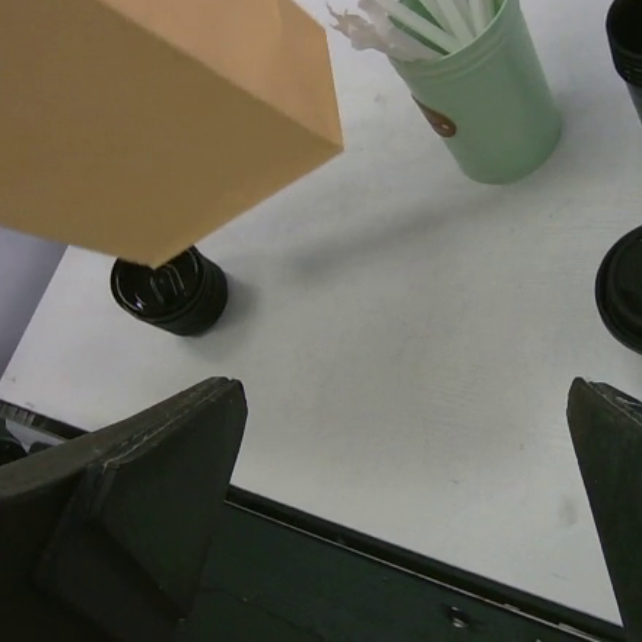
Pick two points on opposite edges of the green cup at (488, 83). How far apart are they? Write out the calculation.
True size ~ 9.8 cm
Opposite edges: (429, 121), (536, 54)
Apparent size = sqrt((536 - 429)**2 + (121 - 54)**2) = 126 px
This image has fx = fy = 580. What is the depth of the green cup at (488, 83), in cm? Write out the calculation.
Distance = focal length * true size / apparent size = 580 * 9.8 / 126 = 45.1 cm
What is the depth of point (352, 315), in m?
0.548
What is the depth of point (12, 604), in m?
0.062
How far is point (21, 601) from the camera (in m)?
0.064
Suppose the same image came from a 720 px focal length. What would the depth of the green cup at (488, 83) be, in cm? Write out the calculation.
Distance = focal length * true size / apparent size = 720 * 9.8 / 126 = 56.0 cm
